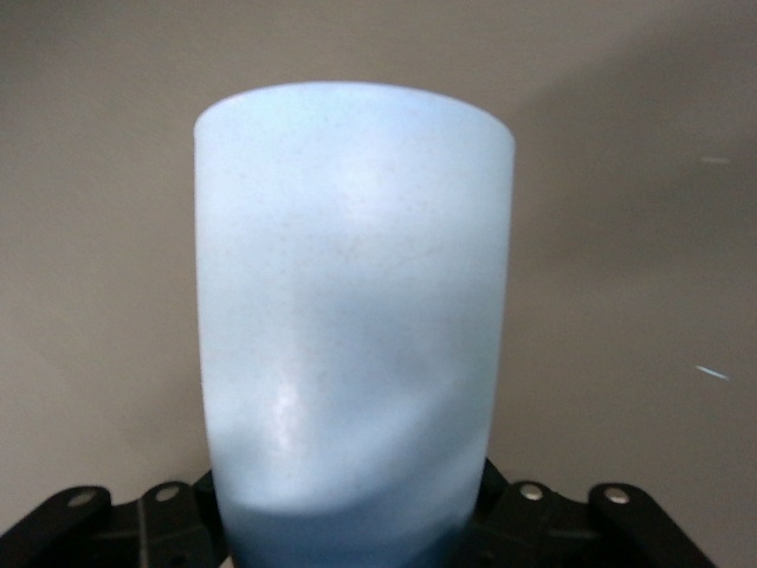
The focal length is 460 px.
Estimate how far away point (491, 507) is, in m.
0.118
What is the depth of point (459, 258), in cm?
8.3
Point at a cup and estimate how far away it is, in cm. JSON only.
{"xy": [353, 200], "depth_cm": 7.5}
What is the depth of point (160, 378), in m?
0.431
